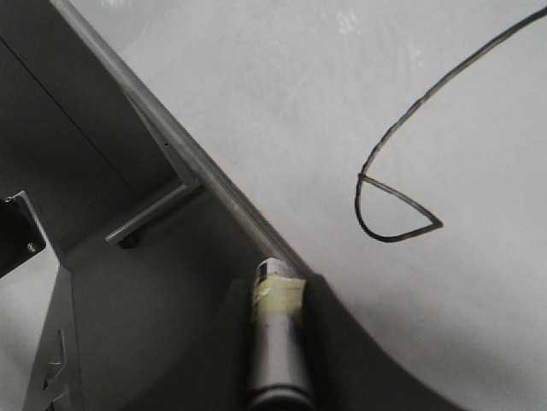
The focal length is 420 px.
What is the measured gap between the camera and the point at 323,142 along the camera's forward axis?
0.756 feet

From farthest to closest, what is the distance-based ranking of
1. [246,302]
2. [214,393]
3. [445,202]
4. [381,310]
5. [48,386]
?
1. [48,386]
2. [381,310]
3. [445,202]
4. [246,302]
5. [214,393]

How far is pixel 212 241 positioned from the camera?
133.3 cm

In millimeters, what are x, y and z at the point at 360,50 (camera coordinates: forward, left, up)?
(211, -42, 73)

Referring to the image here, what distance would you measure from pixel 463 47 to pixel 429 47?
0.015 metres

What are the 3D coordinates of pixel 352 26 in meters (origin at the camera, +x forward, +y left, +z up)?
(0.213, -0.038, 0.086)

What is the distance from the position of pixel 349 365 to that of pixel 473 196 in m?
0.135

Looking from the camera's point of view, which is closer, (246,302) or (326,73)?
(246,302)

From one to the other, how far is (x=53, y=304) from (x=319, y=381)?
0.384 m

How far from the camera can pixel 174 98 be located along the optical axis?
326mm

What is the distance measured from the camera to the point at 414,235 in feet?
0.659

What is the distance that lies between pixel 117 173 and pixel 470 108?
1.186 metres

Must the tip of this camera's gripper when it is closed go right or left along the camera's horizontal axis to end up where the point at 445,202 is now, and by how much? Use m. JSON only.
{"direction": "right", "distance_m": 0.076}

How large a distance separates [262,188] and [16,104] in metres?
0.852

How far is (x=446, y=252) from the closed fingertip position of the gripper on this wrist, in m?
0.107

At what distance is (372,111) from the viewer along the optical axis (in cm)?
21.0

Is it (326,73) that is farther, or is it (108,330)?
(108,330)

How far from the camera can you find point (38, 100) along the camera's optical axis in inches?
36.05

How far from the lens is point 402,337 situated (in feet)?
0.691

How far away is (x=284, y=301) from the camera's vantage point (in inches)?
4.01

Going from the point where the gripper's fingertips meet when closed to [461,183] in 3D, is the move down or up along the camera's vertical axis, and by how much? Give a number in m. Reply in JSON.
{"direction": "up", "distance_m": 0.037}

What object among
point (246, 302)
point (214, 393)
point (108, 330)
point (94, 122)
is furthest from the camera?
point (108, 330)

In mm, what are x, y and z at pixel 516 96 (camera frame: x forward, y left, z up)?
(168, -96, 40)

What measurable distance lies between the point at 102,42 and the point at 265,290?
1.239 ft

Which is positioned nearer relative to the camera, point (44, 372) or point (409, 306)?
point (409, 306)

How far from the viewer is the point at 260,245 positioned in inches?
10.43

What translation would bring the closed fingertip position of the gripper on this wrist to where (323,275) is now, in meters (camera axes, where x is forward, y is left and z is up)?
(0.121, -0.026, -0.013)
